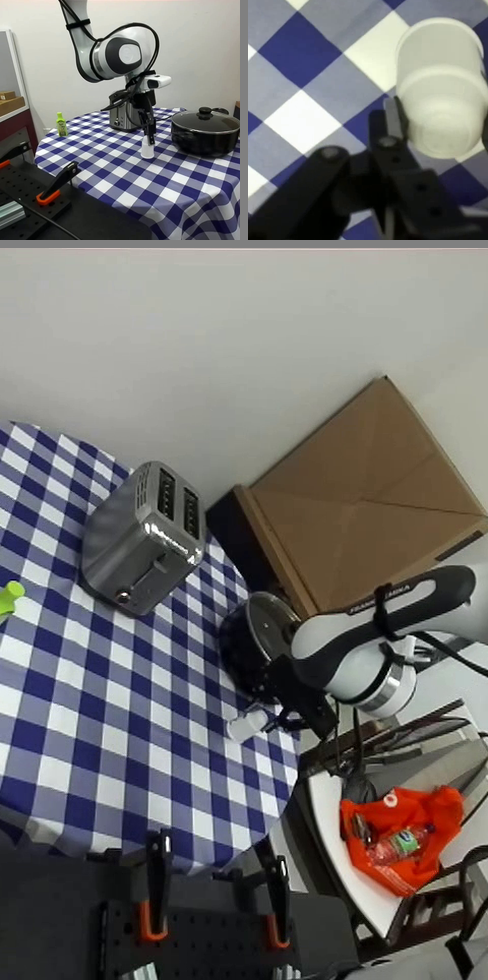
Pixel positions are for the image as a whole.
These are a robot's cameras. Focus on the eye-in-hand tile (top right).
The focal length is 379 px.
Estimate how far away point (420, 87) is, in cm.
15.2
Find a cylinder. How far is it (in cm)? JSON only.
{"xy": [441, 49], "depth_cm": 16.9}
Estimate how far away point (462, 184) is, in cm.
31.0
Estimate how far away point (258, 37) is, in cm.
26.0
